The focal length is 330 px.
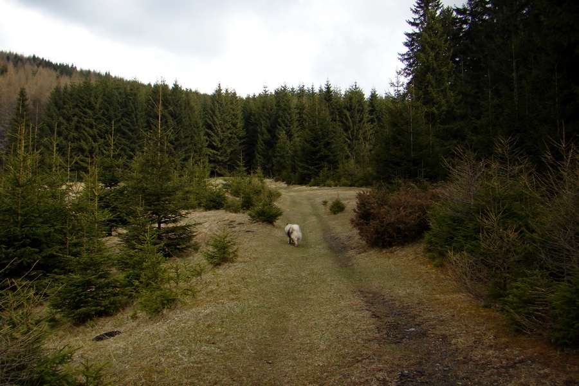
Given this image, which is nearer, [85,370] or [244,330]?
[85,370]

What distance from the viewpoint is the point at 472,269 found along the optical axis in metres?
5.90

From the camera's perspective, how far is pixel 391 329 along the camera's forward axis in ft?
17.1

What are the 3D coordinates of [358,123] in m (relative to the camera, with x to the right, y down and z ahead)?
(11.11, -11.11, 53.72)

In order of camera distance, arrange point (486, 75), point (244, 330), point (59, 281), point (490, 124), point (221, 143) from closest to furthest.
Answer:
1. point (244, 330)
2. point (59, 281)
3. point (490, 124)
4. point (486, 75)
5. point (221, 143)

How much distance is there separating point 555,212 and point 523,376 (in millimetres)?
2245

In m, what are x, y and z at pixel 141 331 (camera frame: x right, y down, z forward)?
(-2.60, 2.43, 5.87)

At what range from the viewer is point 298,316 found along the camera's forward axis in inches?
244

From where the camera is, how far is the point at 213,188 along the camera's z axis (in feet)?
74.4

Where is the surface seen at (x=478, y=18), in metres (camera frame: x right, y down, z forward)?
(20.91, -19.28, 37.03)

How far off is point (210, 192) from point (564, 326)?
1819cm

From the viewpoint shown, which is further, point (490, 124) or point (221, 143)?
point (221, 143)

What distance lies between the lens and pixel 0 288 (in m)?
8.66

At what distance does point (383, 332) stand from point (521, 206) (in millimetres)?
3903

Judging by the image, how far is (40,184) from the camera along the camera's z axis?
394 inches

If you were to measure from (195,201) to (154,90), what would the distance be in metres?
45.6

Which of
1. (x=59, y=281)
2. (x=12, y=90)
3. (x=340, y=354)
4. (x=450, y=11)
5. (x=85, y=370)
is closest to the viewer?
(x=85, y=370)

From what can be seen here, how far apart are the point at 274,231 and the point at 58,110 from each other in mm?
51530

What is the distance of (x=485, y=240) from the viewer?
609cm

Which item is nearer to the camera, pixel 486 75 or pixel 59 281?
pixel 59 281

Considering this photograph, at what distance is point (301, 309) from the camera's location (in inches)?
259

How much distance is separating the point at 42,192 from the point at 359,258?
32.5ft

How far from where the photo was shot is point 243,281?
28.1 ft
